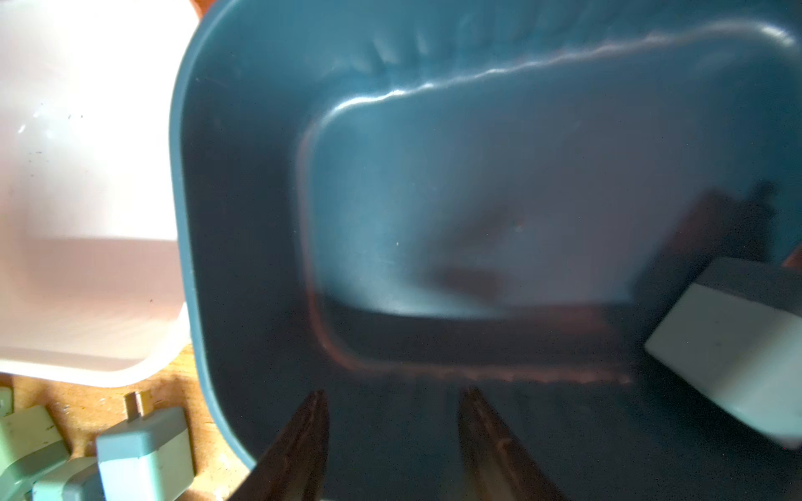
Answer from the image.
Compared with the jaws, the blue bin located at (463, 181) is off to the right.
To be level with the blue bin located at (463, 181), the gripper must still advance 7.5 cm.
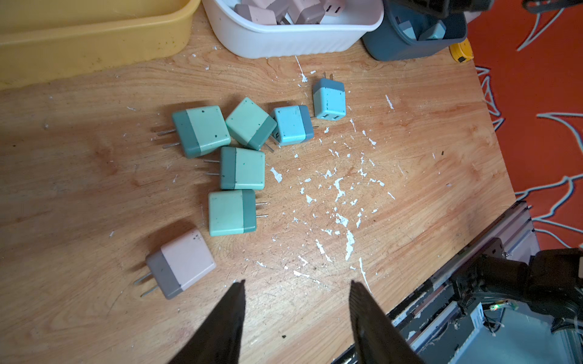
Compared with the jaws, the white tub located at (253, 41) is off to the left.
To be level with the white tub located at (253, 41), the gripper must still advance 19.5 cm.
